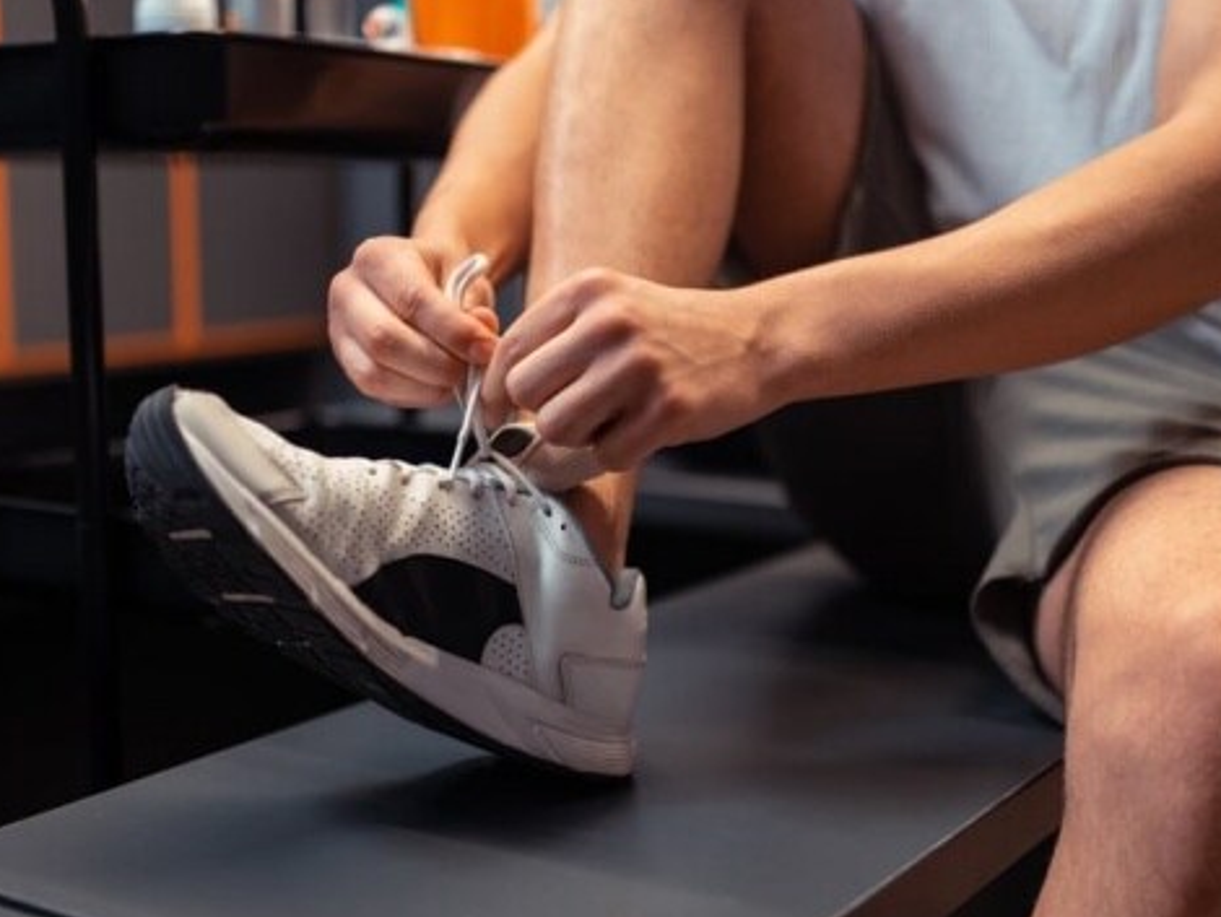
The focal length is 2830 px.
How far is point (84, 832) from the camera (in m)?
1.71
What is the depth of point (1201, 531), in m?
1.74
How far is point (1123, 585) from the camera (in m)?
1.73
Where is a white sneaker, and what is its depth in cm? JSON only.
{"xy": [403, 580], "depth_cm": 168.2}
